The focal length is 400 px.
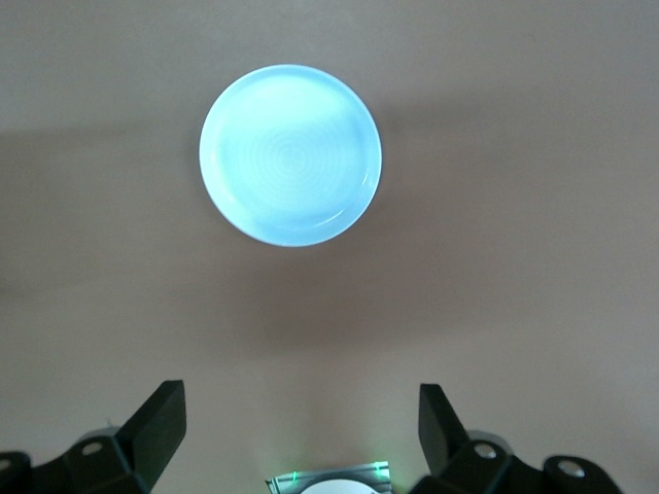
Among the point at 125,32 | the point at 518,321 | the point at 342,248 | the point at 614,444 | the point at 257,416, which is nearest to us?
the point at 125,32

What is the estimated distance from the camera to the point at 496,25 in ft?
1.23

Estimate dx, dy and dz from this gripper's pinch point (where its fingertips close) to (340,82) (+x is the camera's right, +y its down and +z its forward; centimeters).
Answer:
(1.9, -21.9, 21.8)

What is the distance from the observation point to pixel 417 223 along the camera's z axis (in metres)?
0.46

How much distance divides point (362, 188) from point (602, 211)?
0.922 ft

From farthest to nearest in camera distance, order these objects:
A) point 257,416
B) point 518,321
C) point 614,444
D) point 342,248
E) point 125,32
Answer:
1. point 614,444
2. point 257,416
3. point 518,321
4. point 342,248
5. point 125,32

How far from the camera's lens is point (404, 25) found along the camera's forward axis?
1.229 feet

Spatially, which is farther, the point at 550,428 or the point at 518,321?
the point at 550,428

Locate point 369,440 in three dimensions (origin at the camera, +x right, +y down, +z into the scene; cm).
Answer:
(5.6, 29.3, 60.3)

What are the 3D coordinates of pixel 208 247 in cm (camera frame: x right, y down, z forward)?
(-14.5, -0.1, 46.7)

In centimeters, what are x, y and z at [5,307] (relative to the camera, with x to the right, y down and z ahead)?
(-40.9, 7.4, 49.5)

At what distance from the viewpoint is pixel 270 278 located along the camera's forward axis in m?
0.48

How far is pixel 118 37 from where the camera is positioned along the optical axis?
14.73 inches

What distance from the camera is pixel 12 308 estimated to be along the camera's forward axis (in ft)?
1.63

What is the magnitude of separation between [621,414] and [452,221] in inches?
16.74

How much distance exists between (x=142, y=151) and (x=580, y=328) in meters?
0.58

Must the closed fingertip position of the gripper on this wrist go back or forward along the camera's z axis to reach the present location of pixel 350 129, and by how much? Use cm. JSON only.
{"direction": "forward", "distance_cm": 24.6}

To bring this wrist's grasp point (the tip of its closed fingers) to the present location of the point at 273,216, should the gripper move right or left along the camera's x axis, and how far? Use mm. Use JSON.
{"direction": "left", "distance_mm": 55}

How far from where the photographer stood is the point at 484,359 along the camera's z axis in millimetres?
542

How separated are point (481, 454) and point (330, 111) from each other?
1.181 feet

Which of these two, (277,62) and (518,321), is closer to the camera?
(277,62)

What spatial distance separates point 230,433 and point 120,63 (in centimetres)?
50.5

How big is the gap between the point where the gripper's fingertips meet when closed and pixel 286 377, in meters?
0.41

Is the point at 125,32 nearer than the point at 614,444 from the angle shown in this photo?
Yes

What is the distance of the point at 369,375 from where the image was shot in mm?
549

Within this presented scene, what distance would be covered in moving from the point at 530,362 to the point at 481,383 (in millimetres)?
73

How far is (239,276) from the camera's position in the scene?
1.584 ft
